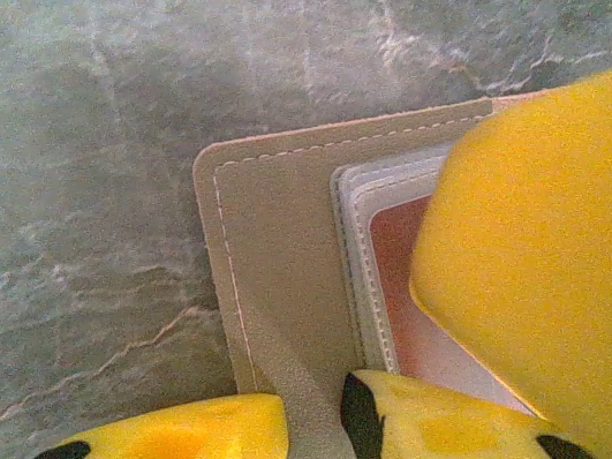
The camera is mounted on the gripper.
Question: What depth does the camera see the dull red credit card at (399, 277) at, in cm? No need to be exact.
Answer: ~9 cm.

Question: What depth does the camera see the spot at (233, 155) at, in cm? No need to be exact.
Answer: ~8 cm.

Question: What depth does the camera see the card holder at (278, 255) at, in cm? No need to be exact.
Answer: ~8 cm.

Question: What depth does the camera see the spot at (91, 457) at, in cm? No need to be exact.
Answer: ~6 cm.

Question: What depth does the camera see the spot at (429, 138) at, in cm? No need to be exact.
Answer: ~9 cm.

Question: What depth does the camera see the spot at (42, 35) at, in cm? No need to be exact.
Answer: ~7 cm.

